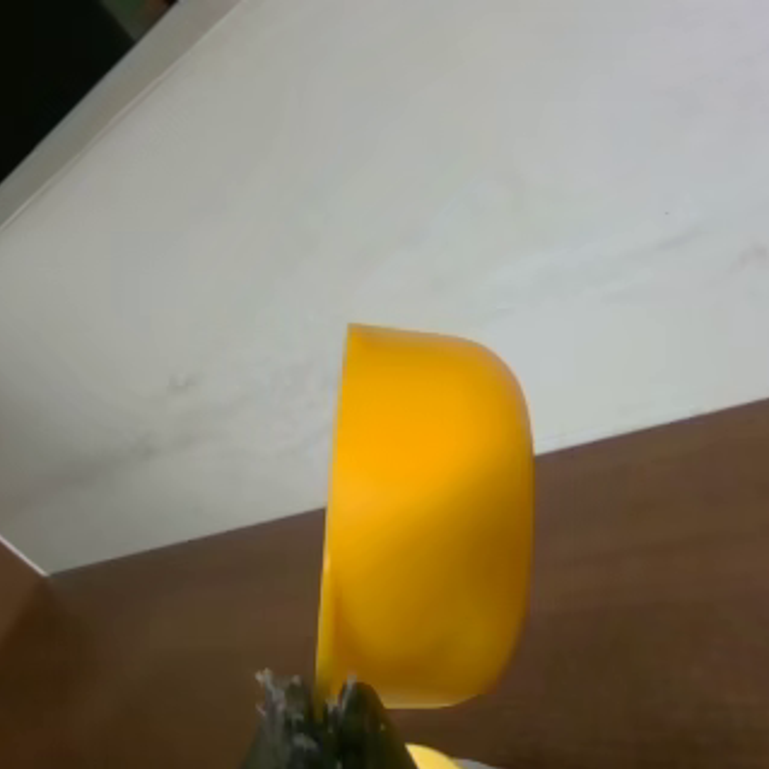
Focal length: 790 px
So how long's the bright yellow scoop? Reply in plain English. Roughly 2.2 inches at its longest.
How wide should I open the fingers to get around the bright yellow scoop? Reply in plain English. That'd be about 1.2 inches.
